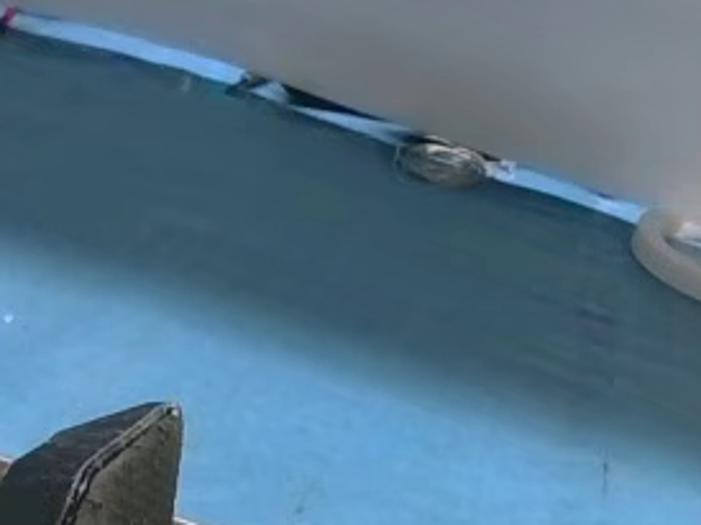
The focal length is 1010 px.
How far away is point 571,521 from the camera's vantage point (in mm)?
336

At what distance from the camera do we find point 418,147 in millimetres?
608

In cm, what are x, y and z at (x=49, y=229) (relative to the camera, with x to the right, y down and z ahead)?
(-13.1, -1.4, 44.1)

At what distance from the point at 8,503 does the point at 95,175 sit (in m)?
0.439

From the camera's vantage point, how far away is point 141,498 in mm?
90

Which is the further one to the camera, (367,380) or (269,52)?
(269,52)

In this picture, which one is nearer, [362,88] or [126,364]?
[126,364]

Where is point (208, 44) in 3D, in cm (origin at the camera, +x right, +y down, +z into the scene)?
(-8.6, -13.0, 61.9)

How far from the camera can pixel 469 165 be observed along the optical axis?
597 mm

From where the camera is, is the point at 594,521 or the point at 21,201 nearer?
the point at 594,521

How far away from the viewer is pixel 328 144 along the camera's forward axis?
60.0cm

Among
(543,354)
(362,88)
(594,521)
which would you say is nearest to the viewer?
(594,521)

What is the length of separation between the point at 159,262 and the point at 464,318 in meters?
0.136

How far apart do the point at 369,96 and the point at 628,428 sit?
28.3 centimetres

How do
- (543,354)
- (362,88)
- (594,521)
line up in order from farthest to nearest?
(362,88) → (543,354) → (594,521)

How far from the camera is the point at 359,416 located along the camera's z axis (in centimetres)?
36.5

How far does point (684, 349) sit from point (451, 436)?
0.522ft

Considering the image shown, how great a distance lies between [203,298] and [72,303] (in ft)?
0.175

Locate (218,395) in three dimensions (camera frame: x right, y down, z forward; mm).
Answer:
(-47, 48, 358)

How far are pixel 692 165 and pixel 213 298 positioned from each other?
0.287 meters

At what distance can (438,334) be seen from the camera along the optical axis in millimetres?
431

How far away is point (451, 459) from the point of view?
35.3 centimetres

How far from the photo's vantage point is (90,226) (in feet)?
1.480
